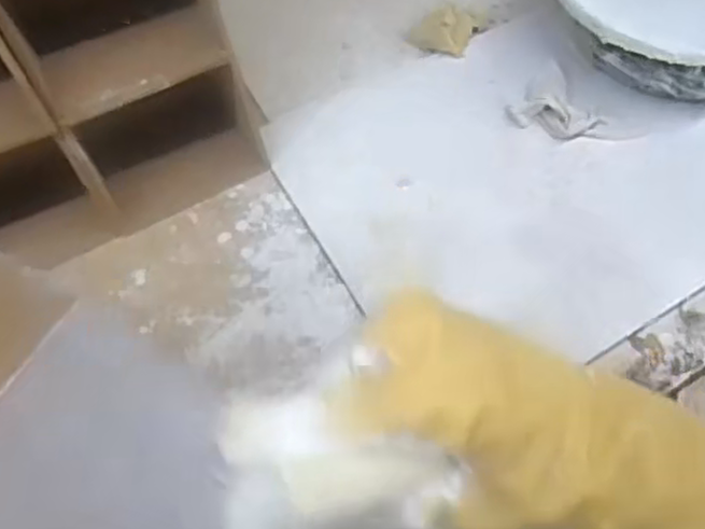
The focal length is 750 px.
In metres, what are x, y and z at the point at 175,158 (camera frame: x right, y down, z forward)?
(-0.130, -0.081, 0.591)

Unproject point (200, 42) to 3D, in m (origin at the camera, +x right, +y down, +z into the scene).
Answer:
(-0.095, -0.143, 0.493)

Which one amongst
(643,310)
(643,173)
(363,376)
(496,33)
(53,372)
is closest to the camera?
(53,372)

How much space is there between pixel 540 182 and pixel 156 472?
345 mm

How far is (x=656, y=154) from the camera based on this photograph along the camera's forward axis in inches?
20.74

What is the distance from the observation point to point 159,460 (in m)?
0.274

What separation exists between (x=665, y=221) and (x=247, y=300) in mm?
290

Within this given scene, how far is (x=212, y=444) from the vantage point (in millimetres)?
285

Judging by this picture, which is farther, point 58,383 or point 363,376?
point 363,376

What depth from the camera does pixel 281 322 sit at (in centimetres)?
50.1

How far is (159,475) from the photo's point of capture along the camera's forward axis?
275mm

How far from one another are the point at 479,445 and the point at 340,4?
0.516 meters

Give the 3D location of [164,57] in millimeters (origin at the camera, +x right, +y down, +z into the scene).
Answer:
(-116, -132, 489)

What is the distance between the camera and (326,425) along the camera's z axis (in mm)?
270

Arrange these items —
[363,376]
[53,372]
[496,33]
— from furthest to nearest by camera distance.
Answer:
[496,33] > [363,376] > [53,372]

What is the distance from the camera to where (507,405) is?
27.0 centimetres

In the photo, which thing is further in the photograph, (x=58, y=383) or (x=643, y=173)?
(x=643, y=173)

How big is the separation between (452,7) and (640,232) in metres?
0.271

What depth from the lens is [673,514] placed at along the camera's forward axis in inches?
11.17

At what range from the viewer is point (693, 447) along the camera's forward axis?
291mm

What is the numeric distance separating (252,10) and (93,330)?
49.4 cm

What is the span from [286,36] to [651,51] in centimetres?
31.9

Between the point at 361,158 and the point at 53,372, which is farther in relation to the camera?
the point at 361,158
